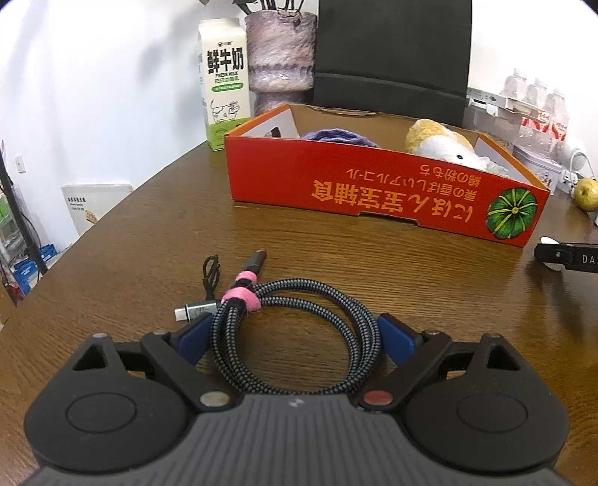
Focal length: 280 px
**Question:** Looking at this photo, is the plush toy at pixel (x=444, y=145) or the vase at pixel (x=278, y=56) farther from where the picture was taken?
**Answer:** vase

**Question:** In this image, which is closer: the point at (x=204, y=451) or the orange cardboard box at pixel (x=373, y=190)?
**Answer:** point at (x=204, y=451)

**Question:** how far away is the black bag at pixel (x=392, y=56) from the camera in this shot
Report lengths in cm. Number only.
**Answer:** 34.2

**Question:** Estimate the camera's range to the point at (x=282, y=298). Report lengths in cm. Number only.
**Answer:** 17.2

**Question:** delta depth the point at (x=431, y=102) vs the point at (x=229, y=315), in cm? Number only.
**Answer:** 22.6

**Question:** Please report the distance between the lens and the milk carton at pixel (x=224, y=97). Report lengths in cm. Number only.
**Answer:** 38.6

**Question:** Depth to the point at (x=161, y=69), please. Report lengths in cm. Number only.
**Answer:** 50.2

